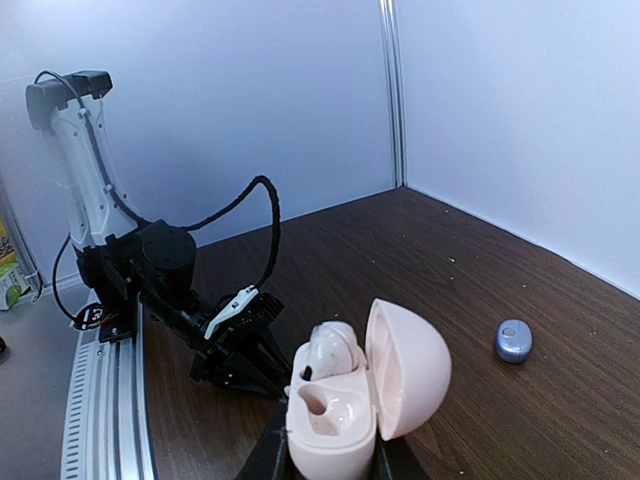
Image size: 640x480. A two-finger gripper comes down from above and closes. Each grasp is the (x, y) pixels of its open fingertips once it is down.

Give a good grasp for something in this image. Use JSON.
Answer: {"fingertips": [[486, 339], [536, 354]]}

